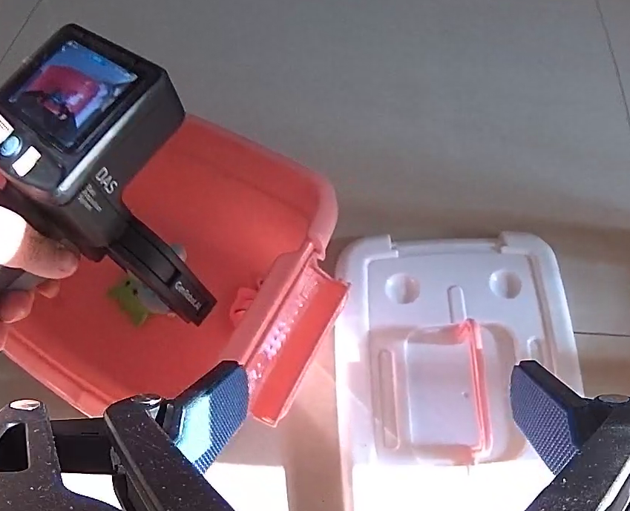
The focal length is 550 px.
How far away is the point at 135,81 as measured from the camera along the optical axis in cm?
20.5

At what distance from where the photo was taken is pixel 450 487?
38.3 centimetres

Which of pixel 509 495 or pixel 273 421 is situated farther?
pixel 509 495

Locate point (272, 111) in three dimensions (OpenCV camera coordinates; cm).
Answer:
(-4.5, -14.7, 55.8)

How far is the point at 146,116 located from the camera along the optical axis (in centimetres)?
20.7

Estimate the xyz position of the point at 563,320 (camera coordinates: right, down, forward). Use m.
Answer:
(0.207, 0.056, 0.429)

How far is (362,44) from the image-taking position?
1.961 feet

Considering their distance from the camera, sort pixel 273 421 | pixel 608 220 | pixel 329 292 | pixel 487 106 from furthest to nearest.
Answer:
pixel 487 106 → pixel 608 220 → pixel 329 292 → pixel 273 421

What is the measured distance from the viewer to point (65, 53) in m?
0.21

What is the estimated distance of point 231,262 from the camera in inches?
18.57

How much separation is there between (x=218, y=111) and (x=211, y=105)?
13 millimetres

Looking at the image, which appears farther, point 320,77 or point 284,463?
point 320,77

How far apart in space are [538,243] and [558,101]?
7.82 inches

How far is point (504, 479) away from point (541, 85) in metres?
0.42

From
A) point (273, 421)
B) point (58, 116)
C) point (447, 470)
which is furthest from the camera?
point (447, 470)

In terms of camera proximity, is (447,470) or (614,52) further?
(614,52)

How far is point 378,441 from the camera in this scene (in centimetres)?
40.0

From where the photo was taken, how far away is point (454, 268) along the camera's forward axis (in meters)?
0.46

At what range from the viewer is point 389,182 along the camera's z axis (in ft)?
1.69

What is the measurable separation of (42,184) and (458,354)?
0.34 meters

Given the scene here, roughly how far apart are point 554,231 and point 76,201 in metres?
0.43

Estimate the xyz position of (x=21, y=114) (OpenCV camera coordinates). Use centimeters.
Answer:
(-12.3, -5.6, 20.0)

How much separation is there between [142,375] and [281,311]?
0.18 metres
